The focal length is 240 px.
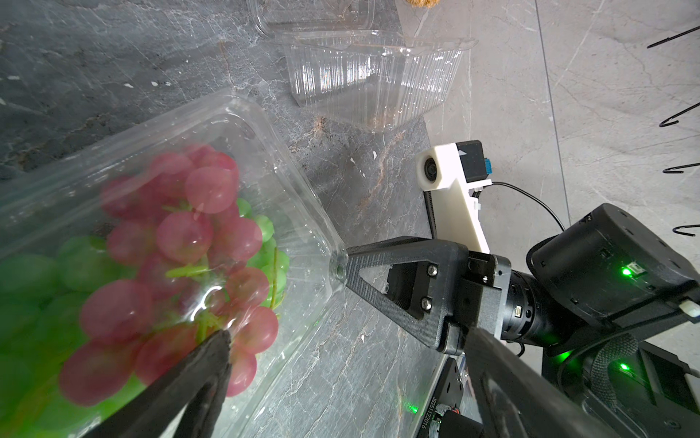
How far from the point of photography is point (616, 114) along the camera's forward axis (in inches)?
13.78

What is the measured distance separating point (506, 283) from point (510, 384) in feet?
0.298

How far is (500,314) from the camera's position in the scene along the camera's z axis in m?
0.146

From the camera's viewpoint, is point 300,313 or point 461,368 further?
point 461,368

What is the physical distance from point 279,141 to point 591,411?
0.952 ft

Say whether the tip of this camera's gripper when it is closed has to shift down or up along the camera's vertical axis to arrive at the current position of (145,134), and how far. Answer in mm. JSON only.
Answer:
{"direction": "up", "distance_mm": 92}

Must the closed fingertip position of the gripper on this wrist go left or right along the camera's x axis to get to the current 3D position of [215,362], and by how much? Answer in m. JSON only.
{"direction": "left", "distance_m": 0.047}

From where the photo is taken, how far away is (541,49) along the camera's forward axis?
0.373 m

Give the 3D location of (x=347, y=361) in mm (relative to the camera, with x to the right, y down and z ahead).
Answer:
(-1, 142, 245)

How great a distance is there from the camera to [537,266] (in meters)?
0.172

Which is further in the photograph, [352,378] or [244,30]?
[352,378]

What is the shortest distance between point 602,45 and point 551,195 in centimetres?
20.9

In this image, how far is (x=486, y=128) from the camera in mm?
453

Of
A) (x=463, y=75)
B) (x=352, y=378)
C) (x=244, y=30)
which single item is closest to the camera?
(x=244, y=30)

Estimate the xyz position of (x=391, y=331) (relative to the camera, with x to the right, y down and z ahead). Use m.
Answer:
(0.052, 0.142, 0.303)

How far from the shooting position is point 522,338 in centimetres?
17.7

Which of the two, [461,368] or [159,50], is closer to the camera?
[159,50]

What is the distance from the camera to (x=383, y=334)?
0.958ft

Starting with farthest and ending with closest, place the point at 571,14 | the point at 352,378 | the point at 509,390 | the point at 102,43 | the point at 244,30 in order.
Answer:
1. the point at 571,14
2. the point at 352,378
3. the point at 244,30
4. the point at 102,43
5. the point at 509,390

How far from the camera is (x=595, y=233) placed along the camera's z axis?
0.473 ft

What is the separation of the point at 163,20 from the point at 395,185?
277mm

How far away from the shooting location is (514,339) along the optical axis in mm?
177

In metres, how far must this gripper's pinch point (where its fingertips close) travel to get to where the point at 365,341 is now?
0.192

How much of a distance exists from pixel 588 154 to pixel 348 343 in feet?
1.473

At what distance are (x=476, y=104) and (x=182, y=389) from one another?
52.5 cm

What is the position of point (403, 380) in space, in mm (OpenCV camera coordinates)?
(69, 204, 312)

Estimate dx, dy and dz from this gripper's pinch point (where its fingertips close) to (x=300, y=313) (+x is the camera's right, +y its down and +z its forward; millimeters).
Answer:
(-42, 33, 116)
